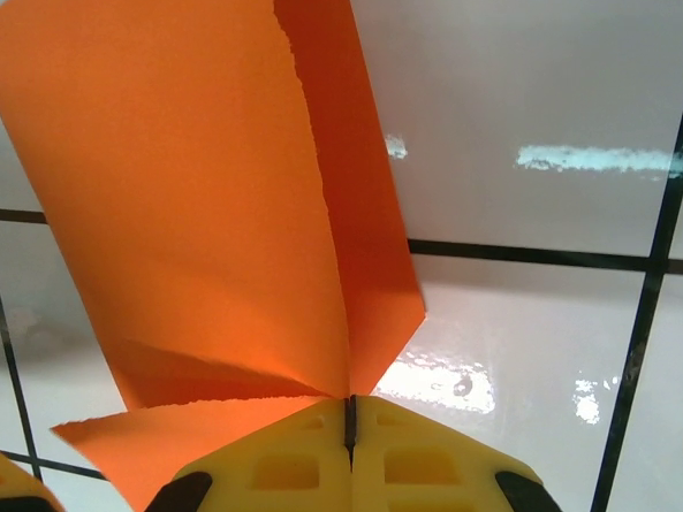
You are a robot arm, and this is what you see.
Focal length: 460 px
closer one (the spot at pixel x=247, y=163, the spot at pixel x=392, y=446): The spot at pixel x=392, y=446.
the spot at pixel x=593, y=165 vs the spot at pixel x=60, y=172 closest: The spot at pixel x=593, y=165.
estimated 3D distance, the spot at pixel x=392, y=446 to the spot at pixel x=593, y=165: 78 mm.
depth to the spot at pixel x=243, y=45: 110 mm.
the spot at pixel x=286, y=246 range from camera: 122 mm.
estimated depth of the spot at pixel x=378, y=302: 121 mm.
